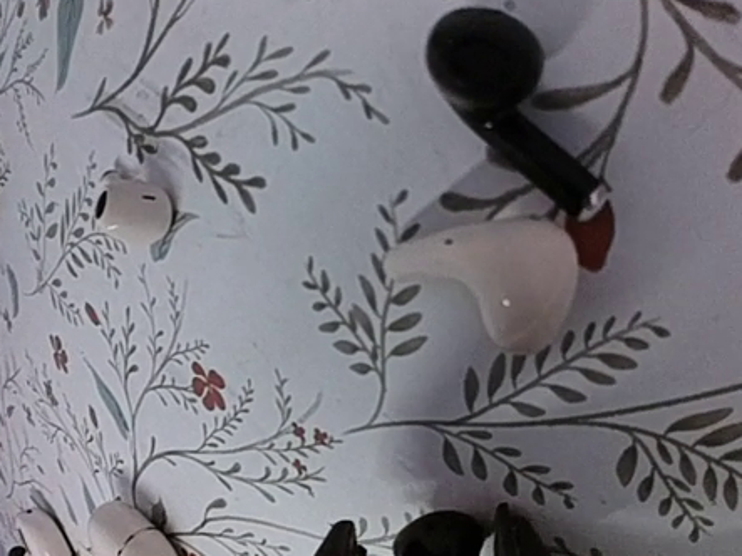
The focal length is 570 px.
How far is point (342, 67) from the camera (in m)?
0.092
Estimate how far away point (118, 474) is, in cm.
18.3
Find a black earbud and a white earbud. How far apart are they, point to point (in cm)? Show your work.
Black earbud: at (484, 59), depth ~ 6.4 cm
White earbud: at (515, 262), depth ~ 7.0 cm
Difference in the image plane ~ 2.4 cm
Depth difference = 7.0 - 6.4 = 0.6 cm
Straight-line distance = sqrt(difference in the image plane**2 + depth difference**2) = sqrt(2.4**2 + 0.6**2) = 2.5 cm
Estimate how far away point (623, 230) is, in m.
0.073
